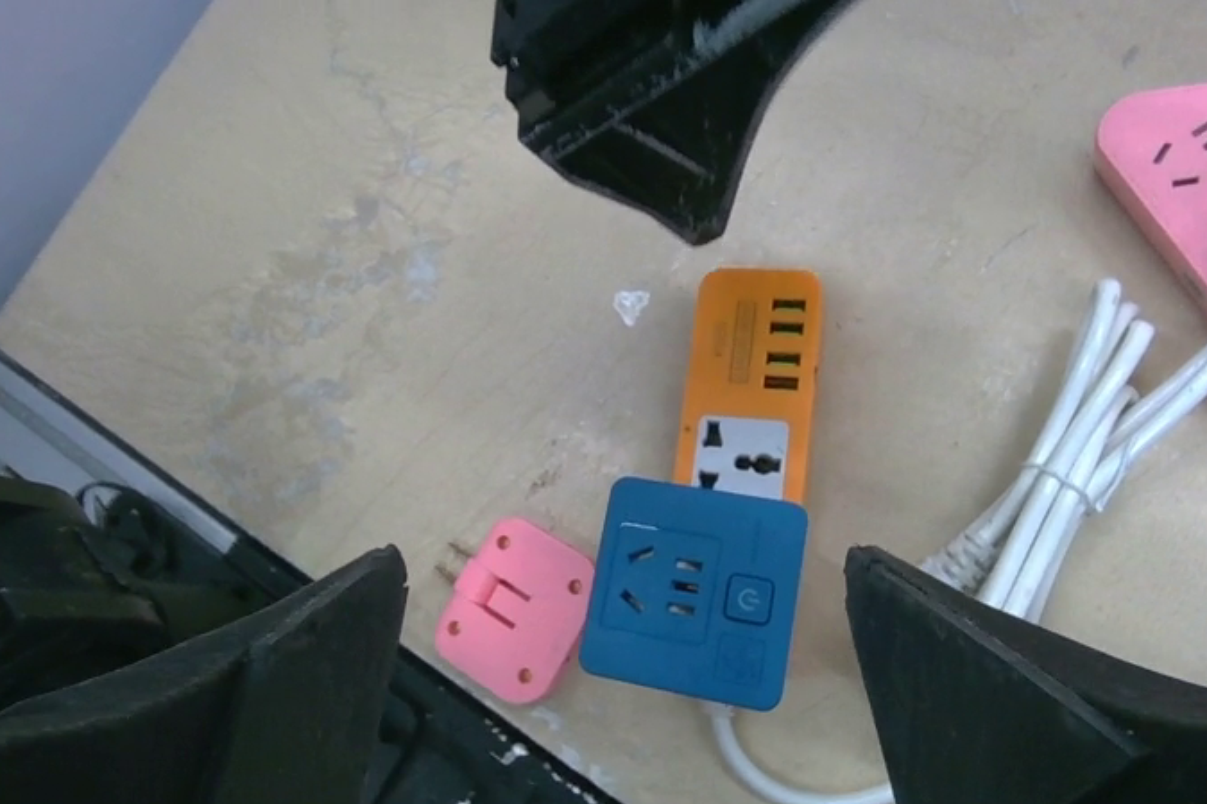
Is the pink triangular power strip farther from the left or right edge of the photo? left
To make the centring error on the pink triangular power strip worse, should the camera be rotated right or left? left
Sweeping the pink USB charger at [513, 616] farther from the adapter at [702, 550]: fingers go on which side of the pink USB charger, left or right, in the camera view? right
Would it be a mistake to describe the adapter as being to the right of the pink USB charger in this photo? no
